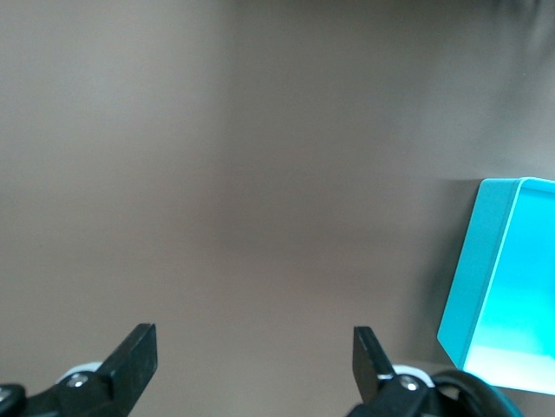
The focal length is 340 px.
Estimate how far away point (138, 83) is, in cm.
51.4
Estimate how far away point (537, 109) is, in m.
0.54
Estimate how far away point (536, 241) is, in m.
0.58
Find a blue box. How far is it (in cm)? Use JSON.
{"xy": [496, 334], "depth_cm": 60.8}
